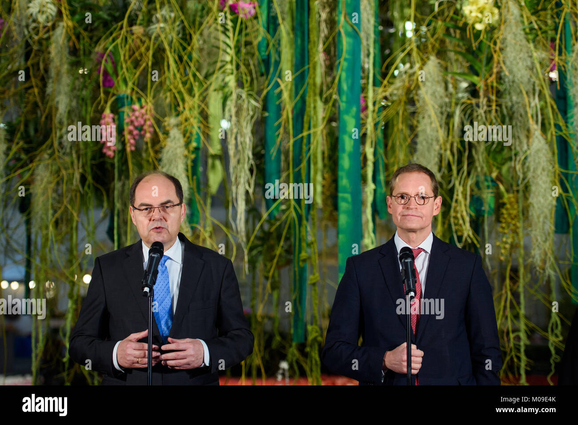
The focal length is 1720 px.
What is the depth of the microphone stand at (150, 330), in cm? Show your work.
Edge pixels: (147, 287), (151, 385)
True span across the view ≈ 26.5 cm
Span in the image = √((151 - 147)² + (385 - 287)²) = 98 px
Depth = focal length · true span / span in the image = 1720 · 26.5 / 98 = 465.1 cm
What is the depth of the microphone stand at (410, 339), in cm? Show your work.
Edge pixels: (409, 295), (409, 385)
True span across the view ≈ 24.4 cm
Span in the image = 385 - 295 = 90 px
Depth = focal length · true span / span in the image = 1720 · 24.4 / 90 = 466.3 cm
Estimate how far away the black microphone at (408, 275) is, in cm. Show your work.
Edge pixels: (405, 246), (410, 295)
True span across the view ≈ 13.3 cm
Span in the image = √((410 - 405)² + (295 - 246)²) = 49 px
Depth = focal length · true span / span in the image = 1720 · 13.3 / 49 = 466.9 cm
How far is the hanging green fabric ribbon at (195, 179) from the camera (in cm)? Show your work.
Edge pixels: (195, 129), (193, 228)
True span across the view ≈ 32.9 cm
Span in the image = √((195 - 193)² + (228 - 129)²) = 99 px
Depth = focal length · true span / span in the image = 1720 · 32.9 / 99 = 571.6 cm
